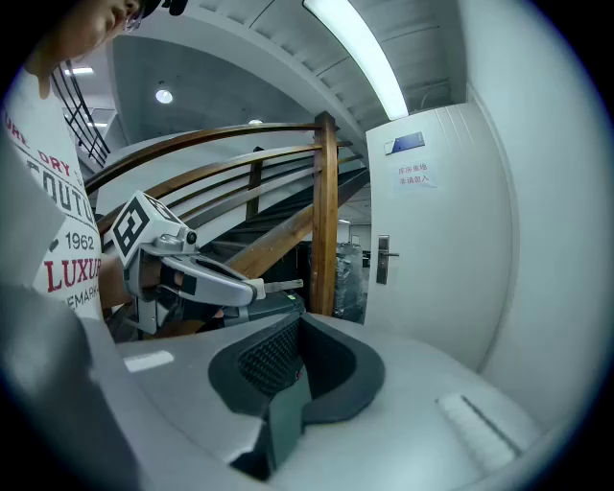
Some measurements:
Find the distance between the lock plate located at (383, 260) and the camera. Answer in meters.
About 0.953 m.
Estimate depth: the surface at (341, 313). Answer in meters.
About 1.654 m.
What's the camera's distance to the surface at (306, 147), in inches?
About 41.0 in.
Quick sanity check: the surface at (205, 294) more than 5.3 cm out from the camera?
Yes.
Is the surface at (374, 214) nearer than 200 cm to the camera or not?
Yes.
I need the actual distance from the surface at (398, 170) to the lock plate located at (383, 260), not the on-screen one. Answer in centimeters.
About 65.4 cm.
